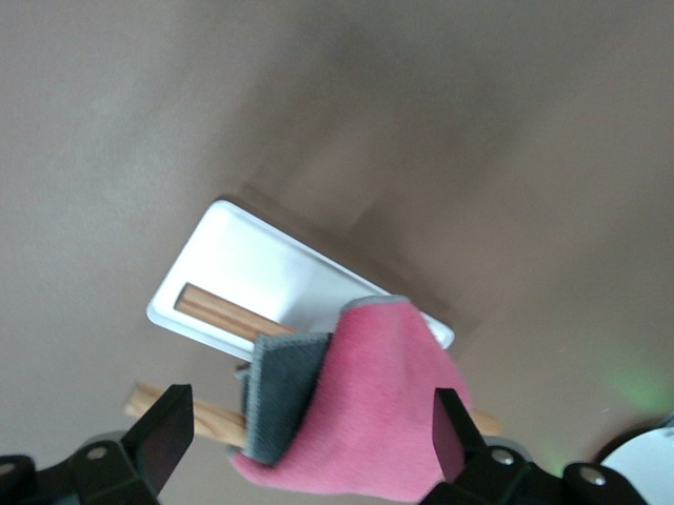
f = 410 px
Is the magenta cloth seen at (361,442) left or right of the robot hand?
Answer:
From the hand's current position, the magenta cloth seen at (361,442) is to the right.
Robot, how far up or down in your own frame do you need to shift to line up with the magenta cloth seen at (361,442)? No need to be exact.
Answer:
On the wrist cam picture, the magenta cloth seen at (361,442) is away from where the fingers aim, vertically, by 0.04 meters down.
What is the distance between the camera and the magenta cloth seen at (361,442)? No need to be exact.
Answer:
From where the picture was taken, the magenta cloth seen at (361,442) is about 0.21 meters away.
